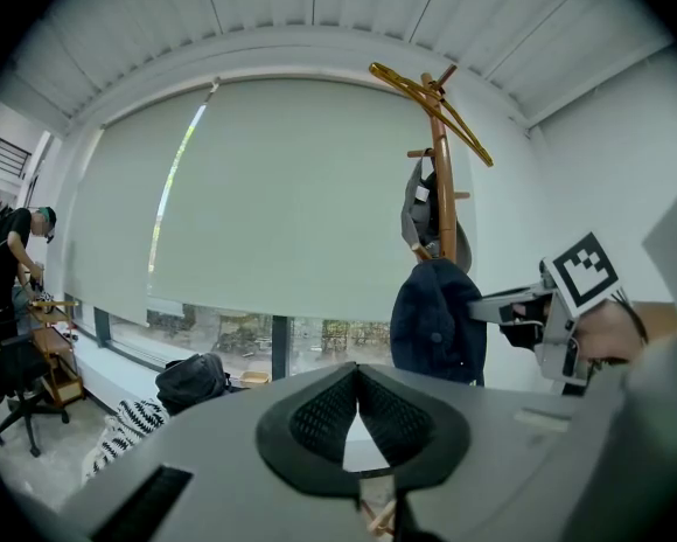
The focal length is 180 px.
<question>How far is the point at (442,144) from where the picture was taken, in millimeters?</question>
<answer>305 mm</answer>
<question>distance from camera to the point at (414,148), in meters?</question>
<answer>0.955 m</answer>
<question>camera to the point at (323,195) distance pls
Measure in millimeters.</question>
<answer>877 mm</answer>
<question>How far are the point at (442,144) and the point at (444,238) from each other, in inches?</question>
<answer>8.8 in</answer>
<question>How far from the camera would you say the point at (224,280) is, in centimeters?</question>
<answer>81.3 cm</answer>
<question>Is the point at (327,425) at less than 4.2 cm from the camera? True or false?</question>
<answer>false</answer>
